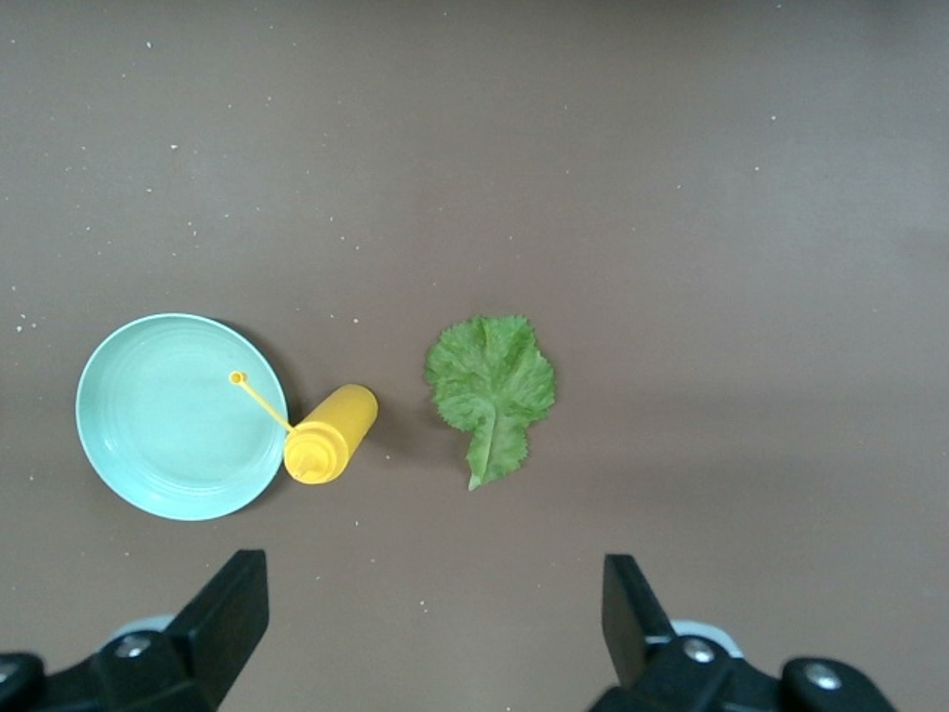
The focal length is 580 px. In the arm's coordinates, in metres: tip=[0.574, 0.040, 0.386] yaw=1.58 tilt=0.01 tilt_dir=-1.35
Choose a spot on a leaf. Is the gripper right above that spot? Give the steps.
Leaf: pixel (490, 374)
Going straight down, the gripper lands at: (468, 374)
Gap right in the picture ≈ 0.021 m
Gap up in the picture ≈ 0.000 m
Picture right, in the arm's axes = (cos(yaw), sin(yaw)) = (cos(1.58), sin(1.58)) = (-0.009, 1.000)
Picture up, in the arm's axes = (-sin(yaw), cos(yaw)) = (-1.000, -0.009)
Move = gap right × picture right + gap up × picture up = 0.021 × (-0.009, 1.000) + 0.000 × (-1.000, -0.009) = (0.000, 0.021) m
New position = tip + move = (0.574, 0.040) + (0.000, 0.021) = (0.574, 0.061) m
Distance to move = √(0.000² + 0.021²) = 0.021 m
Lined up (within 0.02 m)? 0.021 ≥ 0.02, so no
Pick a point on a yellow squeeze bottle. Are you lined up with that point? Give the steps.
Yellow squeeze bottle: pixel (321, 445)
Going straight down, the gripper lands at: (468, 374)
Gap right in the picture ≈ -0.101 m
Gap up in the picture ≈ -0.029 m
Picture right, in the arm's axes = (cos(yaw), sin(yaw)) = (cos(1.58), sin(1.58)) = (-0.009, 1.000)
Picture up, in the arm's axes = (-sin(yaw), cos(yaw)) = (-1.000, -0.009)
Move = gap right × picture right + gap up × picture up = -0.101 × (-0.009, 1.000) + (-0.029) × (-1.000, -0.009) = (0.030, -0.101) m
New position = tip + move = (0.574, 0.040) + (0.030, -0.101) = (0.604, -0.061) m
Distance to move = √(0.030² + (-0.101)²) = 0.105 m
Lined up (within 0.02 m)? 0.105 ≥ 0.02, so no
